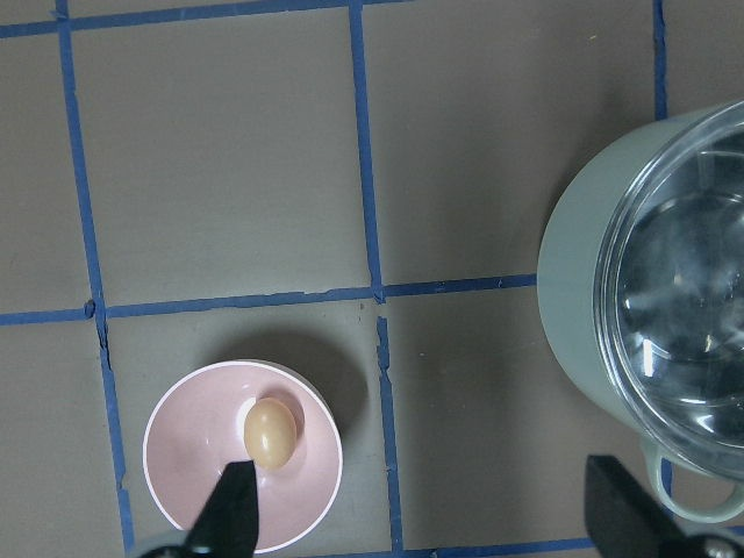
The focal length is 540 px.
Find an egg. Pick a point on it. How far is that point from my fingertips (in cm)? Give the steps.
Where the fingertips would meet: at (416, 473), depth ≈ 16.0 cm
Egg: at (270, 434), depth ≈ 43.1 cm
Ahead = object depth - fingertip depth = 43.1 - 16.0 = 27.1 cm
Right of the fingertips ≈ -9.8 cm
Down from the fingertips ≈ 6.7 cm
Straight-line distance = √(ahead² + right² + down²) = √(27.1² + (-9.8)² + 6.7²) = 29.6 cm
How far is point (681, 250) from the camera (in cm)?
40.8
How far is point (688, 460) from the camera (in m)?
0.34
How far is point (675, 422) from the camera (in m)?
0.35
